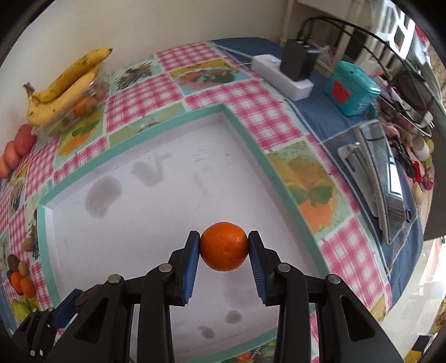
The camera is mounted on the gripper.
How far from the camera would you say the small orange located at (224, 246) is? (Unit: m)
0.107 metres

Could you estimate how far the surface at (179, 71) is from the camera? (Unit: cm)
25.8 centimetres

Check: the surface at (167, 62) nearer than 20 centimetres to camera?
no

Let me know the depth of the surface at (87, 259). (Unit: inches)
5.5 inches

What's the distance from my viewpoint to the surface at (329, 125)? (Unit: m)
0.215 metres

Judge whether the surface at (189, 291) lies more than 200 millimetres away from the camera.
no

